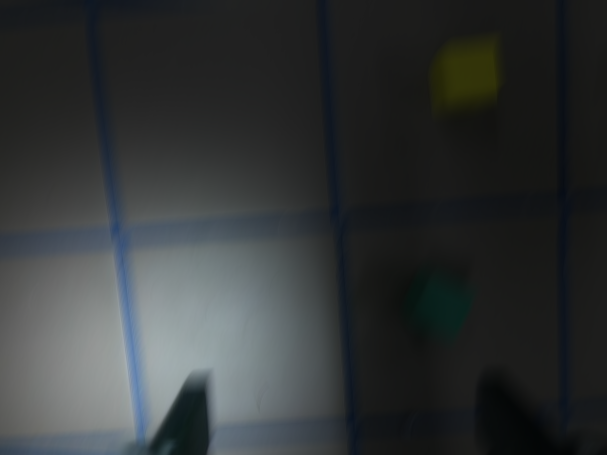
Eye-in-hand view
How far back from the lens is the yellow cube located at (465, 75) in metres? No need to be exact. roughly 0.41m
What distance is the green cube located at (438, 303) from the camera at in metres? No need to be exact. roughly 0.44m
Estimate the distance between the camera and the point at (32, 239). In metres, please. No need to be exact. roughly 0.48m
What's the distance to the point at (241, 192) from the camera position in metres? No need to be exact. roughly 0.48m
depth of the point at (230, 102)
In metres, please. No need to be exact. roughly 0.46m
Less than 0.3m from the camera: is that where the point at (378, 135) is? no
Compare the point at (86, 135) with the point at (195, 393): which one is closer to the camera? the point at (195, 393)
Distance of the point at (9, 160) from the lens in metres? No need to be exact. roughly 0.47m
